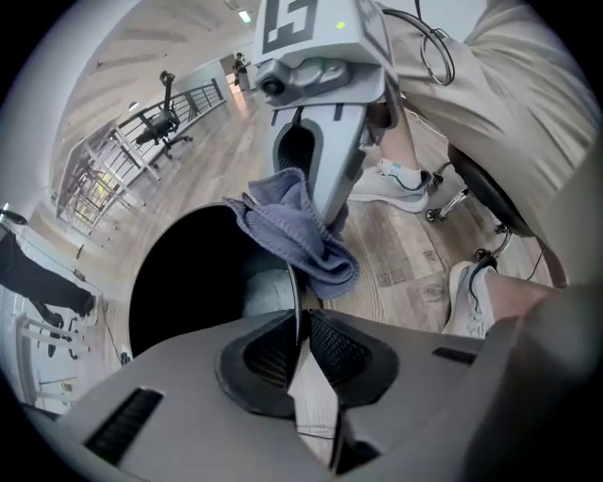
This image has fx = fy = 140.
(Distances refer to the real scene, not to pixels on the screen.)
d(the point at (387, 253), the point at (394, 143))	0.284 meters
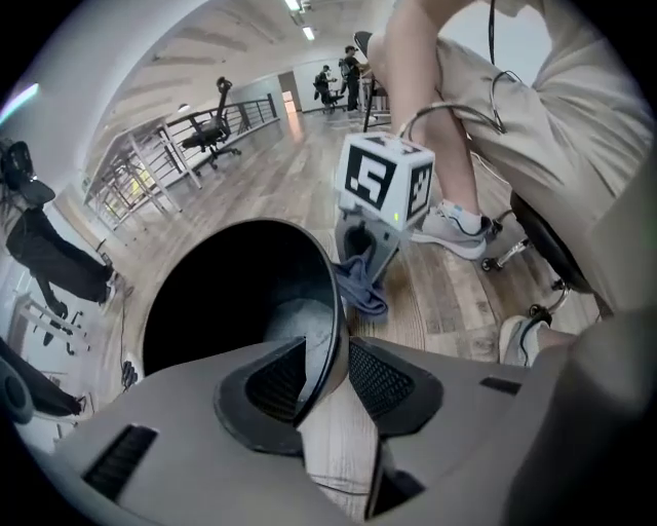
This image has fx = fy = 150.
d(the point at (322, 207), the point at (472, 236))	0.500 meters
